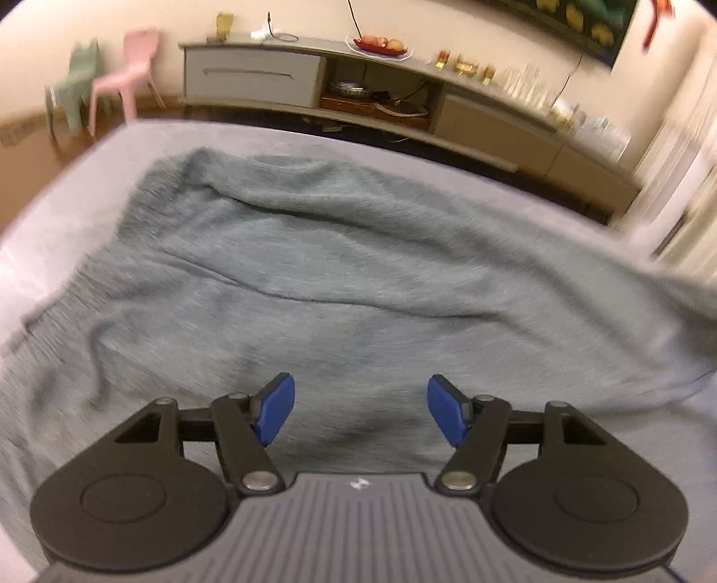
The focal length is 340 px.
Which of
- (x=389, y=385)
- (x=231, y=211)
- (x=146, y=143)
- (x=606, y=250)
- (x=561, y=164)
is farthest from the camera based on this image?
(x=561, y=164)

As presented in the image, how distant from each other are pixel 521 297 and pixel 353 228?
173mm

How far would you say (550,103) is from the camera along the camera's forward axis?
124.5 cm

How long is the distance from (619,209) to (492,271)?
1.653 meters

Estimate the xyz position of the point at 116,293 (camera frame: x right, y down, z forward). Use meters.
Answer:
(-0.180, -0.009, 0.197)

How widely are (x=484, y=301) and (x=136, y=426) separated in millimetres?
270

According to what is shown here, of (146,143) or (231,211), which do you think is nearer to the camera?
(231,211)

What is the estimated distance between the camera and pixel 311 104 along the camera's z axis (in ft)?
3.842

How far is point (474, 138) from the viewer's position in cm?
121.0

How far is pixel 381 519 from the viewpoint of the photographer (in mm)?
52

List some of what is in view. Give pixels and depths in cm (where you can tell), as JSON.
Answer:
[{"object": "long low cabinet", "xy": [403, 107], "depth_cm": 126.9}, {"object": "grey bed", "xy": [62, 189]}, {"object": "grey sweatpants", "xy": [358, 268], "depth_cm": 26.9}]

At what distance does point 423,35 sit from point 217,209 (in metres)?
1.504

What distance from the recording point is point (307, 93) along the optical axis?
3.714ft

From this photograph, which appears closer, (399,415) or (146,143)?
(399,415)

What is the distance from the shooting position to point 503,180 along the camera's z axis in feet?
4.635

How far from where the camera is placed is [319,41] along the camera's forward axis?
1129mm

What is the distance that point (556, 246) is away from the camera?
1.165ft

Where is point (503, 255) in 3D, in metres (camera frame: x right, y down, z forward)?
(0.146, -0.051, 0.319)
